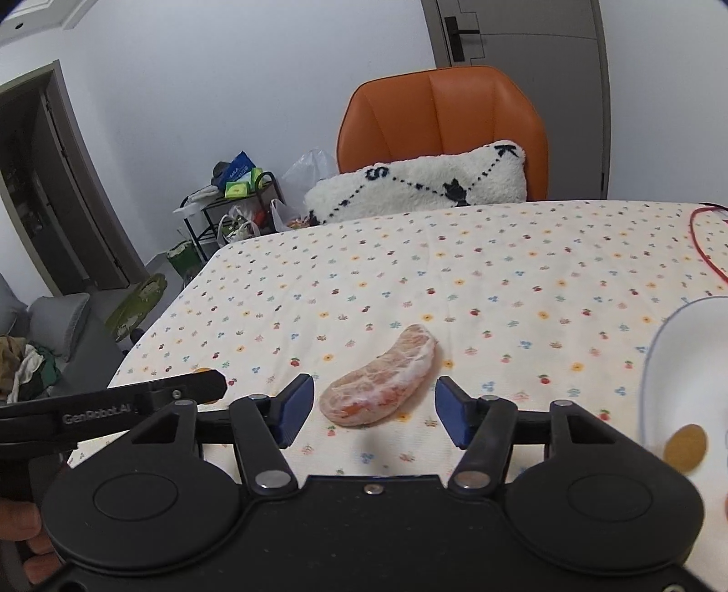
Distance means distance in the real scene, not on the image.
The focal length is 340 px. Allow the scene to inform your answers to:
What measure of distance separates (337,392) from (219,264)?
1.002 feet

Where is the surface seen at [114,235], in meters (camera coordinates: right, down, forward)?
(-2.047, -0.510, 2.061)

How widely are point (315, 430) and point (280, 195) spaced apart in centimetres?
192.0

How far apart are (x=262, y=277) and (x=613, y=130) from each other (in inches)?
71.26

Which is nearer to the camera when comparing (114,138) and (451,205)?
(451,205)

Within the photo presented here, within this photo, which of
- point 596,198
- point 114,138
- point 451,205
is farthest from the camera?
point 114,138

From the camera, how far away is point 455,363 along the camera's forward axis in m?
0.22

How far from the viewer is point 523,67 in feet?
3.99

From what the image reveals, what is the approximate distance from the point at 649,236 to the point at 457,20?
1504 mm

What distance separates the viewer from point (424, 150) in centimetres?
73.9

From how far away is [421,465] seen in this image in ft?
0.55

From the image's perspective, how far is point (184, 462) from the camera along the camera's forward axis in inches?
2.17

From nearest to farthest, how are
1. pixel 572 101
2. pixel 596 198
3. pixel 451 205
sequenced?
pixel 451 205 → pixel 572 101 → pixel 596 198

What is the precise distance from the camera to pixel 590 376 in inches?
7.01

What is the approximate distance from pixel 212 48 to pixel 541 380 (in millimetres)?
2137

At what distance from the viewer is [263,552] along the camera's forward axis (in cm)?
3.8

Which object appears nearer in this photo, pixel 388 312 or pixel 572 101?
pixel 388 312

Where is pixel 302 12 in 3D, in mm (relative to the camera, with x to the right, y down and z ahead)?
(-358, -1435, 1210)

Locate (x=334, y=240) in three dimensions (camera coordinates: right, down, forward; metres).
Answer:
(-0.046, -0.069, 0.387)

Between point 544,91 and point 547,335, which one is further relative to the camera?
point 544,91

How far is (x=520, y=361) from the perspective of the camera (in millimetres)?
203

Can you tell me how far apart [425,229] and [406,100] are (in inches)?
20.34

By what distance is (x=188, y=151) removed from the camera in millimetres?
1808
